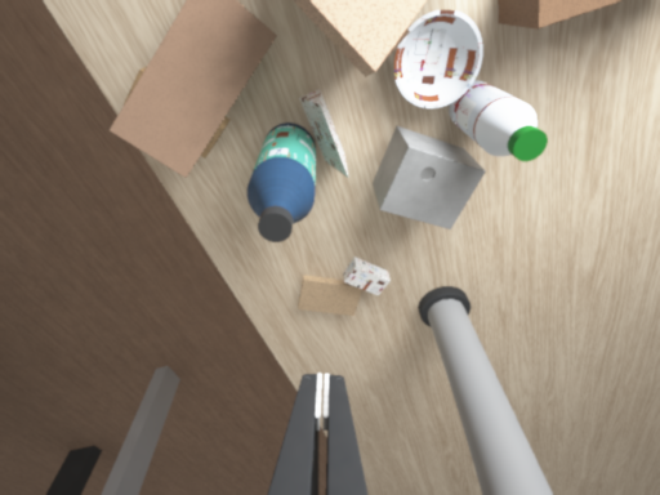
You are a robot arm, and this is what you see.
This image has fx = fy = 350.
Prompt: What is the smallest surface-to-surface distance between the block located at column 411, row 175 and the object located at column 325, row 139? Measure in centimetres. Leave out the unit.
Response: 5.1

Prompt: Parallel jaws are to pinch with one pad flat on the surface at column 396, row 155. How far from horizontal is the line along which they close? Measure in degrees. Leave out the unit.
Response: 0

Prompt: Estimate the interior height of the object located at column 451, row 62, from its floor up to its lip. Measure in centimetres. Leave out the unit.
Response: 2.5

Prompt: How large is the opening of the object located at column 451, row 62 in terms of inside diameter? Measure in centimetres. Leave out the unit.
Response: 8.9

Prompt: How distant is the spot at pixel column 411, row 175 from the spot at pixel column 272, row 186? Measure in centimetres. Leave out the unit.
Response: 17.4

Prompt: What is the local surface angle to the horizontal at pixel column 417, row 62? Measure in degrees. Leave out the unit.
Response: 0

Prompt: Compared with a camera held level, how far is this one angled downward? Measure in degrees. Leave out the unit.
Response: 55

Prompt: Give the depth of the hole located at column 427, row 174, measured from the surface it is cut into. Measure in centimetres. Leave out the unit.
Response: 0.4

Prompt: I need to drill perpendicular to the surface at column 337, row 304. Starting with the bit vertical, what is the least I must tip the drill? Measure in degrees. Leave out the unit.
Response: 0

